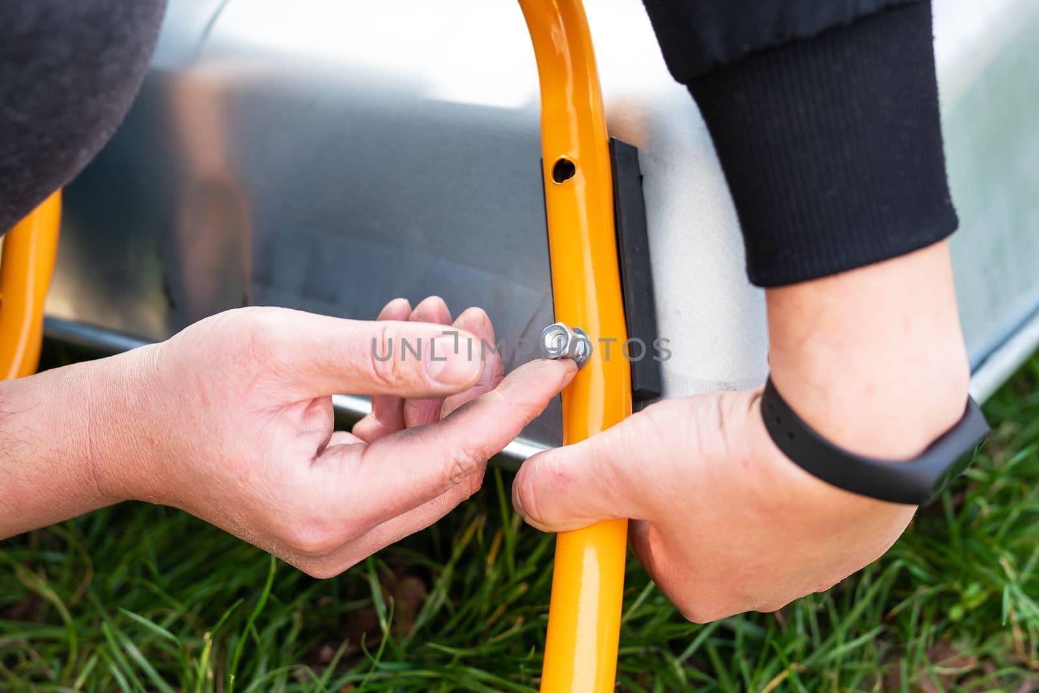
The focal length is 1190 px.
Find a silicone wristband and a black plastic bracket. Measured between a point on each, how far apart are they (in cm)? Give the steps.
Silicone wristband: pixel (872, 469), depth ≈ 35.8 cm
Black plastic bracket: pixel (635, 270), depth ≈ 46.1 cm
Difference in the image plane ≈ 9.0 cm
Depth difference = 46.1 - 35.8 = 10.3 cm
Distance = √(difference in the image plane² + depth difference²) = √(9.0² + 10.3²) = 13.7 cm
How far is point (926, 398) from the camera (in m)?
0.364
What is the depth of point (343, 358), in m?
0.387
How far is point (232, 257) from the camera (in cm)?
55.9
